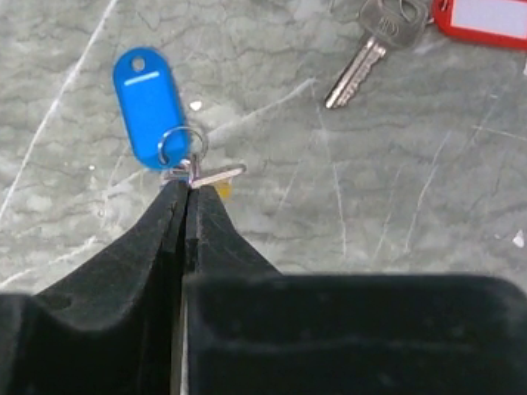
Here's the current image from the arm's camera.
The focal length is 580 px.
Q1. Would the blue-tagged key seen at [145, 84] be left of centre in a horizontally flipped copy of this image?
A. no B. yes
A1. A.

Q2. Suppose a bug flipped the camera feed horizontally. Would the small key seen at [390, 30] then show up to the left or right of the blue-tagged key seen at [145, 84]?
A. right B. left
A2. B.

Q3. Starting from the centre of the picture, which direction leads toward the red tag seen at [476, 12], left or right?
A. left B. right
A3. B.

